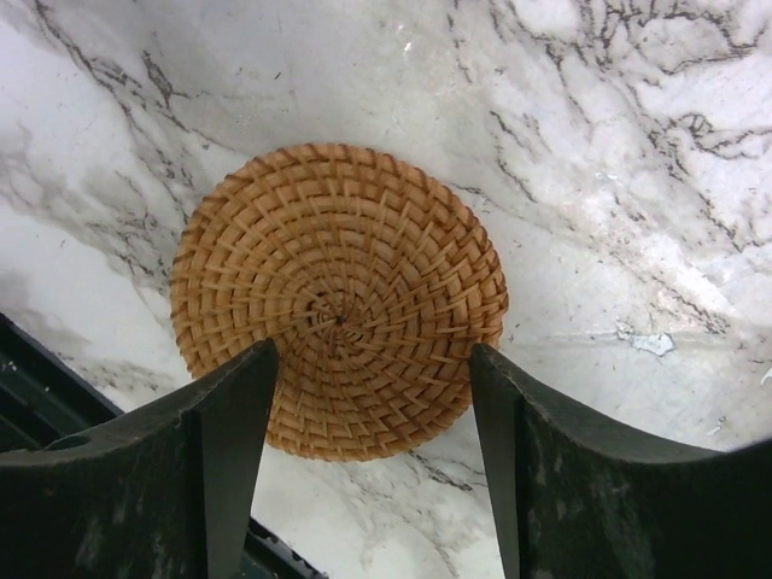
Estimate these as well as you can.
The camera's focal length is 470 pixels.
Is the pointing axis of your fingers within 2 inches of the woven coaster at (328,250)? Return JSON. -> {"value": true}
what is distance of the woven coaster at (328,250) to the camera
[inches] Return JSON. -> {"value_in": 5.6}
